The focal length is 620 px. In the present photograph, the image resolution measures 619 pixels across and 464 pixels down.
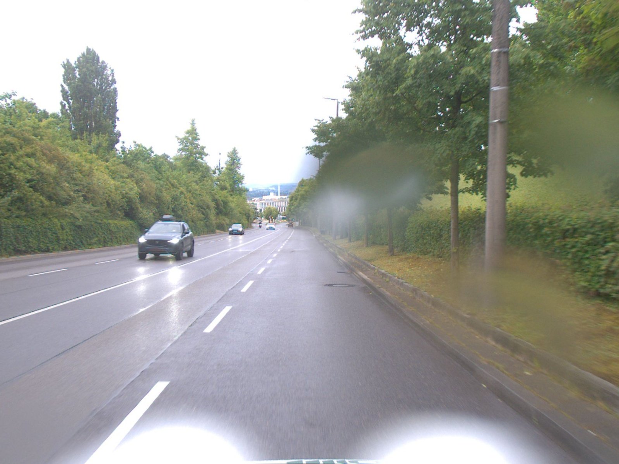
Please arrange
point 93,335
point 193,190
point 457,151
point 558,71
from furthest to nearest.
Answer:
point 193,190, point 558,71, point 457,151, point 93,335

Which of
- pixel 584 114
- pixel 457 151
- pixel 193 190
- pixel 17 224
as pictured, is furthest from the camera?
pixel 193 190

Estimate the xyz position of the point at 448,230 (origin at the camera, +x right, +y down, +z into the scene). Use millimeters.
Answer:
(3769, -48, 16910)

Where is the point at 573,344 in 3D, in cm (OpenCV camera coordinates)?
(274, 111, 652)

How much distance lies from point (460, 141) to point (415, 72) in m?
1.74

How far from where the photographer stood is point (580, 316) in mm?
7739

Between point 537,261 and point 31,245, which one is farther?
point 31,245

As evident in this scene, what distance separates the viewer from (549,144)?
11.6 metres

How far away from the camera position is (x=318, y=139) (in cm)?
2296

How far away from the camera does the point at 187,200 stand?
66.5 metres

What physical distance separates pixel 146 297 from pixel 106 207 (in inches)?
1069

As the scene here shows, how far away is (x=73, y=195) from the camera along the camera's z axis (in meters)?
33.6

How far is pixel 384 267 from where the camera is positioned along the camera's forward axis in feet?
62.0

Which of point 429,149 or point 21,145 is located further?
point 21,145

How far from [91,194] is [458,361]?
3229 centimetres

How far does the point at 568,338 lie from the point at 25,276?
52.1ft

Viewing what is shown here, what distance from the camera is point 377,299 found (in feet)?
45.1

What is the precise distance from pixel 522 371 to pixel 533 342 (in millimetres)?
711

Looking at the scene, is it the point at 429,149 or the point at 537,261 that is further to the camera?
the point at 429,149

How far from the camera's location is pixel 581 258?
913 cm

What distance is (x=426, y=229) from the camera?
65.4ft

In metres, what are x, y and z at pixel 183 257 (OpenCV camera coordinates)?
(-5.75, 1.10, 28.50)

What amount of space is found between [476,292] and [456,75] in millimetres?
4095
